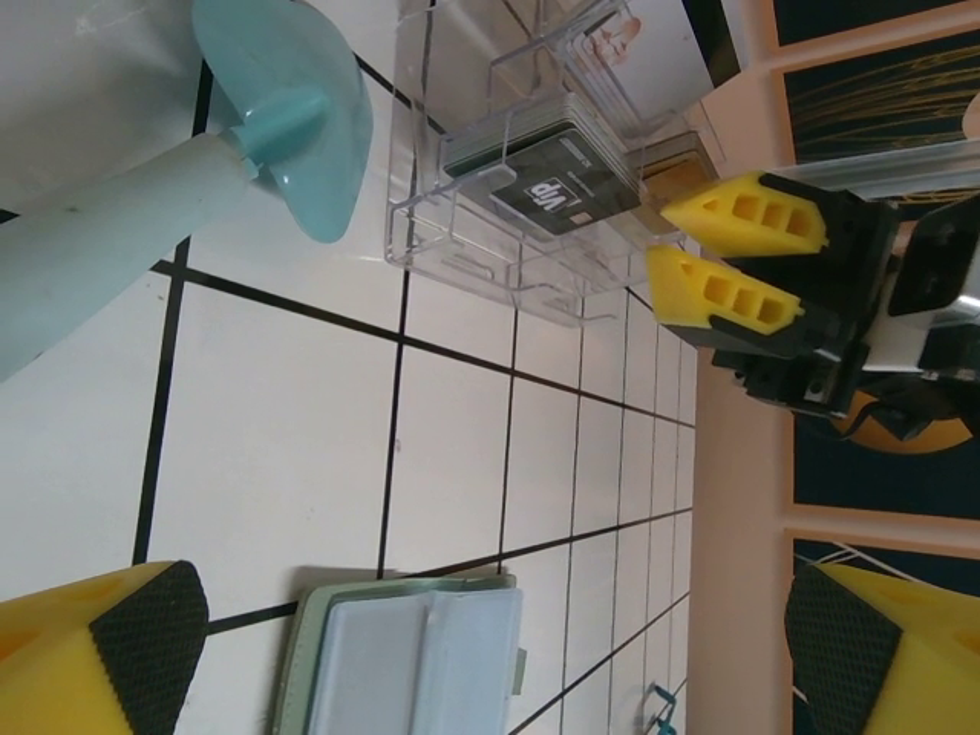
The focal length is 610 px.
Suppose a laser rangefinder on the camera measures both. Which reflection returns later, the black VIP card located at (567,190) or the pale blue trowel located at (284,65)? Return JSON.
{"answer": "the black VIP card"}

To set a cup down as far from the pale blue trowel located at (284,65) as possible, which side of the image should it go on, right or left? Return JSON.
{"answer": "right"}

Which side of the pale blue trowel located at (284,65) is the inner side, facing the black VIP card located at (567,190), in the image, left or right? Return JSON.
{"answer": "right"}

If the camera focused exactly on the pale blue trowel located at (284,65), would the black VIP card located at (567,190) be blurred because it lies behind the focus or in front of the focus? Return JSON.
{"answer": "behind the focus"}

